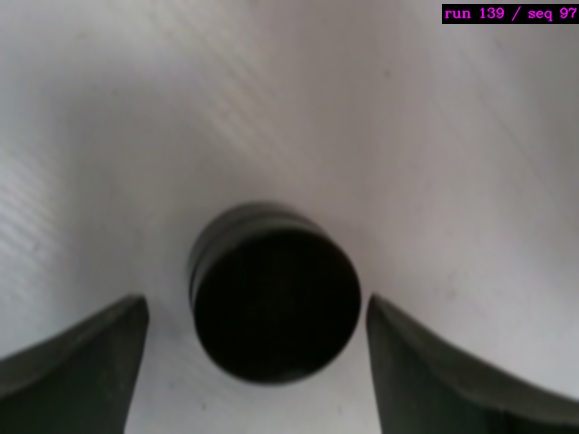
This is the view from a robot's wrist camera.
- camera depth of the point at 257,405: 168 mm
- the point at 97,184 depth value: 139 mm
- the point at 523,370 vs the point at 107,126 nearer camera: the point at 107,126
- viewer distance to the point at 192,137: 143 mm
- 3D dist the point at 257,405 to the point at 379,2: 133 mm
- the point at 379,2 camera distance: 147 mm
